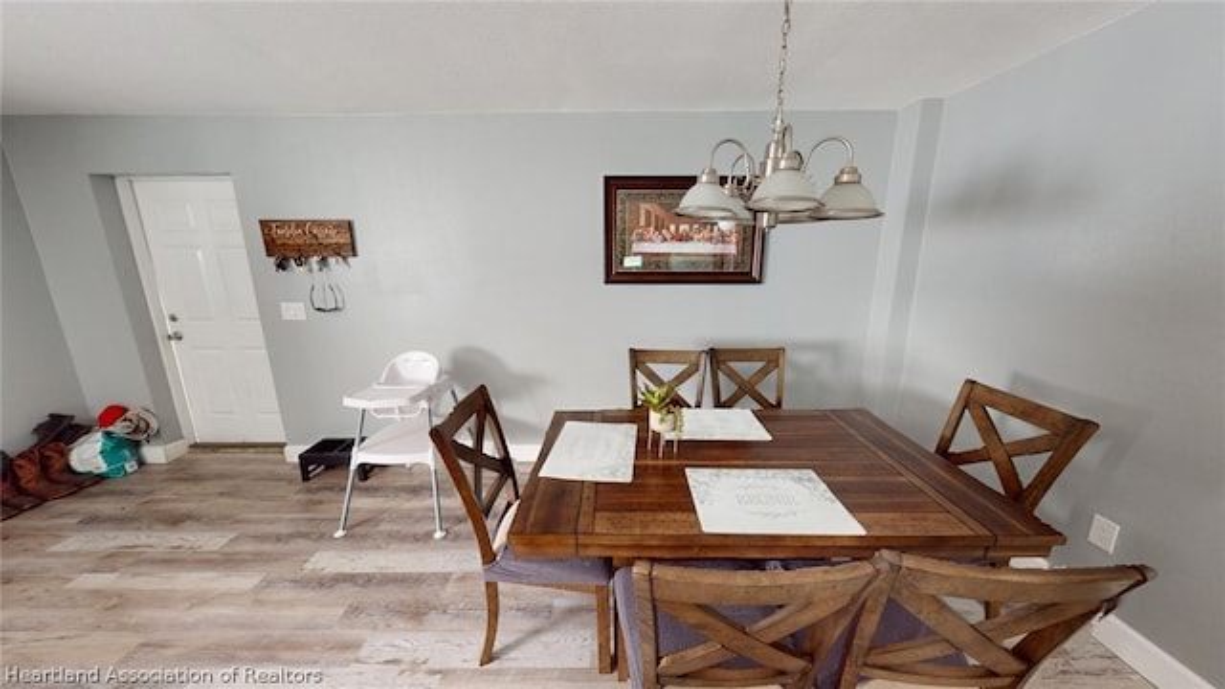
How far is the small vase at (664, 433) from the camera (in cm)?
138.7
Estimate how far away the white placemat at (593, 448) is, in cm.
139.3
